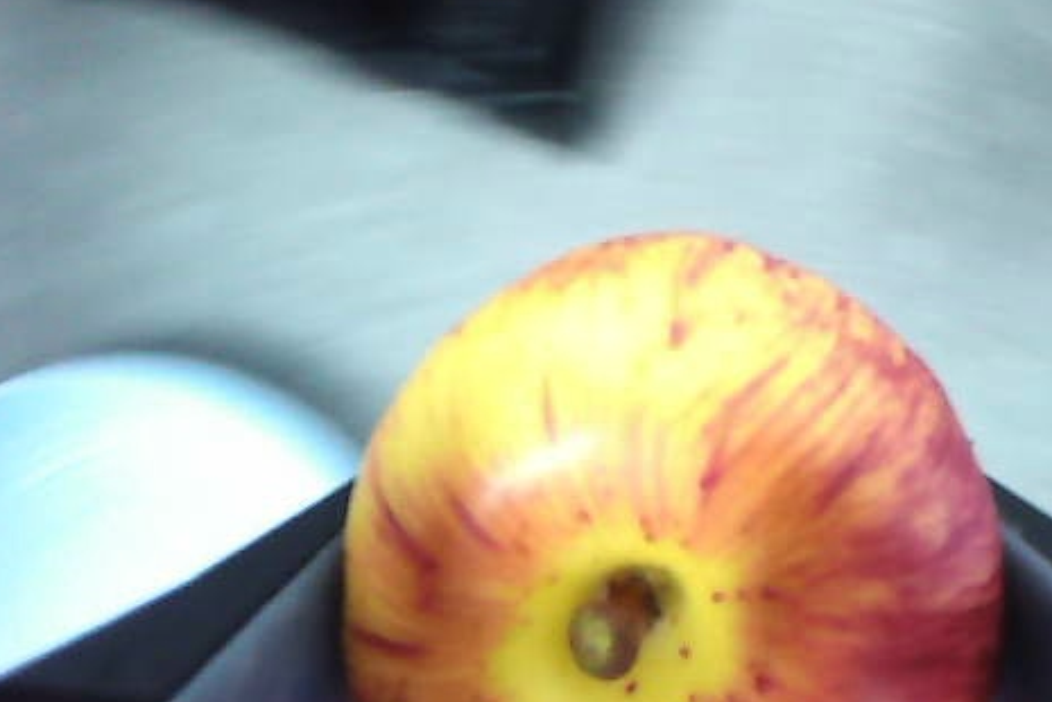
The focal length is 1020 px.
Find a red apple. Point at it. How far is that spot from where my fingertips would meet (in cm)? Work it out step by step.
Where the fingertips would meet: pixel (677, 490), depth ≈ 13.4 cm
Red apple: pixel (673, 510), depth ≈ 8.8 cm
Ahead = object depth - fingertip depth = 8.8 - 13.4 = -4.6 cm
Right of the fingertips ≈ 0.0 cm
Down from the fingertips ≈ -0.7 cm
Total distance = sqrt(ahead^2 + right^2 + down^2) = sqrt((-4.6)^2 + 0.0^2 + (-0.7)^2) = 4.7 cm
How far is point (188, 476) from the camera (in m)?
0.34
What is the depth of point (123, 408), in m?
0.34
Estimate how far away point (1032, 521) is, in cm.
11.5
